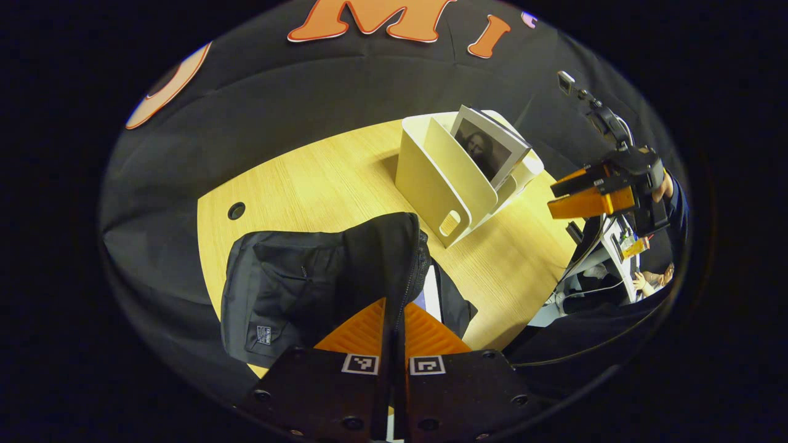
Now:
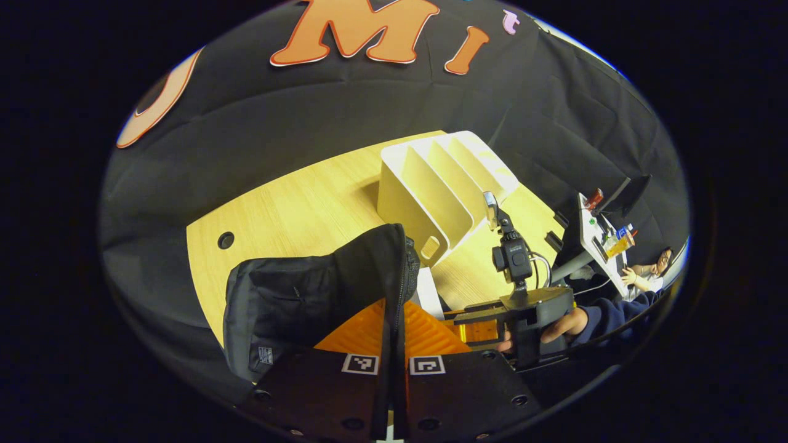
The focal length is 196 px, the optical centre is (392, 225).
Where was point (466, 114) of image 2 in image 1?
[489, 97]
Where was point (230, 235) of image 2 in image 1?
[241, 205]
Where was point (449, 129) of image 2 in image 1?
[473, 107]
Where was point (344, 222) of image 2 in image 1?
[360, 194]
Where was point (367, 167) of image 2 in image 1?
[386, 141]
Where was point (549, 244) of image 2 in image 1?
[570, 235]
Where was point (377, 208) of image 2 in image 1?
[396, 181]
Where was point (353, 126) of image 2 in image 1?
[373, 100]
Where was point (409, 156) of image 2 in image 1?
[432, 127]
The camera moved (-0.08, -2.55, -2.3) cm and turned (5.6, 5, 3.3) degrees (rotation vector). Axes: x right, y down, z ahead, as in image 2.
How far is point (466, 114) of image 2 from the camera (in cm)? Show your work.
Same point in image 1: (489, 97)
Lens distortion: too large to triangulate
Estimated depth ~ 81.6 cm
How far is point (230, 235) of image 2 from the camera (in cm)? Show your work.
Same point in image 1: (241, 205)
Lens distortion: too large to triangulate
Estimated depth ~ 42.4 cm
